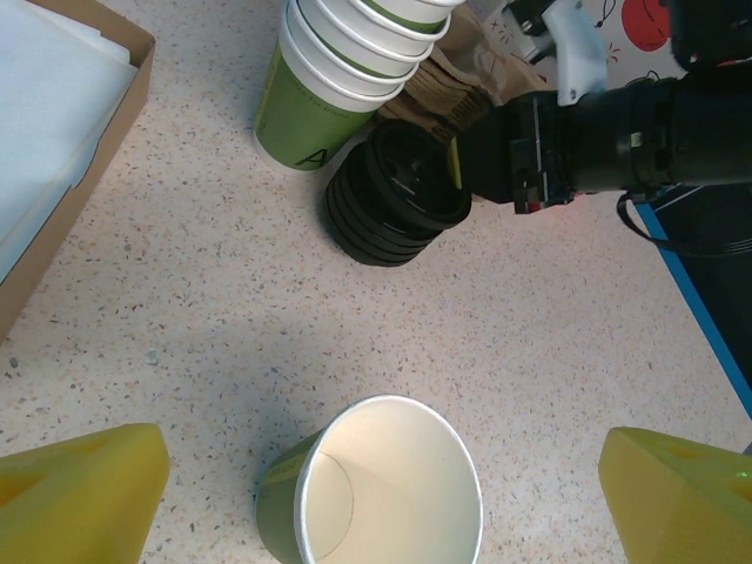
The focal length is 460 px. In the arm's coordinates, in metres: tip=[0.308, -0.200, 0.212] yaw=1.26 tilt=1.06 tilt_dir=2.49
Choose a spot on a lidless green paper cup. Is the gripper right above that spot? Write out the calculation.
Lidless green paper cup: pixel (380, 488)
Going straight down, the gripper lands at: (194, 493)
Error right in the image ≈ 0.097 m
Error up in the image ≈ 0.006 m
Image right, in the arm's axes = (cos(yaw), sin(yaw)) = (cos(1.26), sin(1.26)) = (0.306, 0.952)
Image up, in the arm's axes = (-sin(yaw), cos(yaw)) = (-0.952, 0.306)
Move = error right × image right + error up × image up = 0.097 × (0.306, 0.952) + 0.006 × (-0.952, 0.306) = (0.024, 0.094) m
Target = tip + move = (0.308, -0.200) + (0.024, 0.094) = (0.332, -0.106) m
Length of the move = √(0.024² + 0.094²) = 0.097 m
Lined up (within 0.02 m)? 0.097 ≥ 0.02, so no
